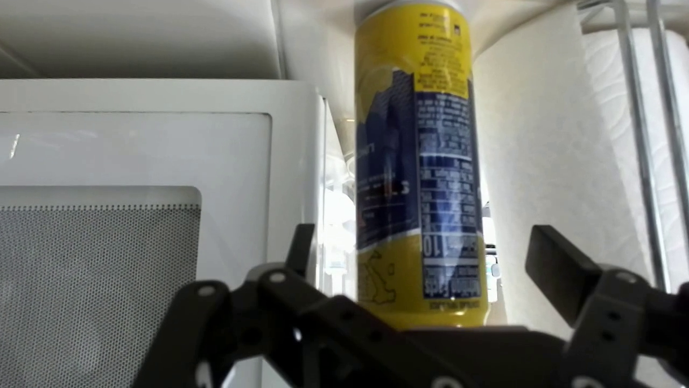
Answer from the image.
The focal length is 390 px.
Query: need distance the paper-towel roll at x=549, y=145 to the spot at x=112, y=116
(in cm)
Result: 21.8 cm
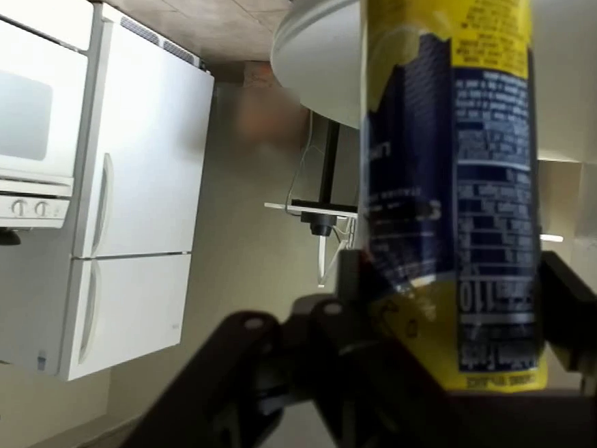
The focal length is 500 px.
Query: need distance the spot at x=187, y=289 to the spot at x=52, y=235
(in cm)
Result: 98.5 cm
